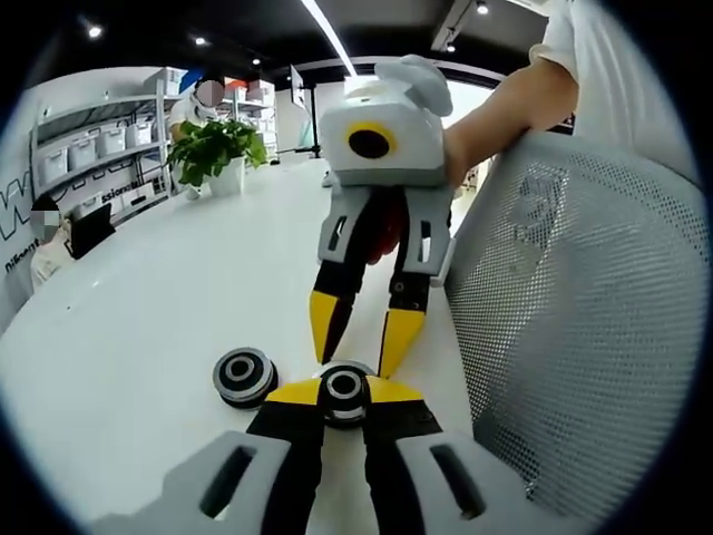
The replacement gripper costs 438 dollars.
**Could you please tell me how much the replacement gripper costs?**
The replacement gripper costs 438 dollars.

**Distance of the spot at (176, 398) from the lens? A rough figure will do.**
Approx. 12 cm

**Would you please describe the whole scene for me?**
Two grippers meet over a pale tabletop around a small round part, with a similar part lying beside it and a perforated grey container on the right. A person's arm reaches in behind the far gripper. In the background there are a potted plant, shelves holding bins, and other people in a brightly lit room.

**What's farther from the viewpoint: the spot at (397, 156) or the spot at (513, 114)?**
The spot at (513, 114)

**Find which of the metal wheel at (342, 391) and the spot at (266, 99) lies farther from the camera.**
The spot at (266, 99)

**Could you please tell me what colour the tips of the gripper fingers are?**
The tips of the gripper fingers are yellow.

**camera to the spot at (431, 279) distance pls
A rough figure will do.**
Approx. 13 cm

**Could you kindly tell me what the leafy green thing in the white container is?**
It is a potted plant.

